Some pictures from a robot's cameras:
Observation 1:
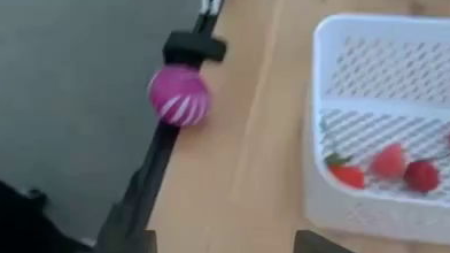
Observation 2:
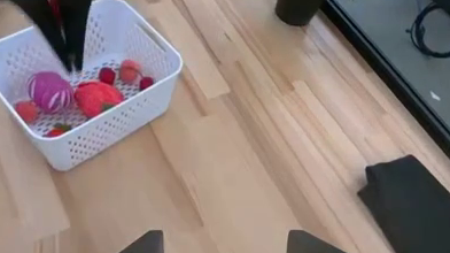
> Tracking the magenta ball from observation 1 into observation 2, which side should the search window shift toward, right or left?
Left.
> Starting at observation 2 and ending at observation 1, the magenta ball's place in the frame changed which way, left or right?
Right.
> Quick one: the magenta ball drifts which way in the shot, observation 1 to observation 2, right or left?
Left.
